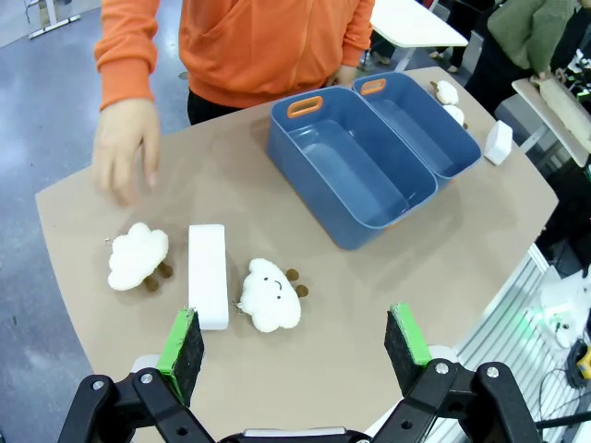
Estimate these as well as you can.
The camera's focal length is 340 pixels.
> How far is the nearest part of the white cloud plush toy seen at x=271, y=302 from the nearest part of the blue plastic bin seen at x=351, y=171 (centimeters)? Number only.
11.1
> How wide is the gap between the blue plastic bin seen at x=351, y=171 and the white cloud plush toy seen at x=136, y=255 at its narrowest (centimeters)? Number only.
22.0
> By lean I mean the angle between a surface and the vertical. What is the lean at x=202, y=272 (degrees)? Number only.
88
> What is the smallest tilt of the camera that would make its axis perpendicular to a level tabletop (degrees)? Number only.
33
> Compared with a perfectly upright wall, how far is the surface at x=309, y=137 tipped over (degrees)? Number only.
84
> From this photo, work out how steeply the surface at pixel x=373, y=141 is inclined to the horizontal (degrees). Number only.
89
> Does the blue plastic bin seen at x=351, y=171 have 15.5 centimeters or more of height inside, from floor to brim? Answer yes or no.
No
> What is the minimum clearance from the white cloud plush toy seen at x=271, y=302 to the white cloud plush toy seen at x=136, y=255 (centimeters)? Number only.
11.9
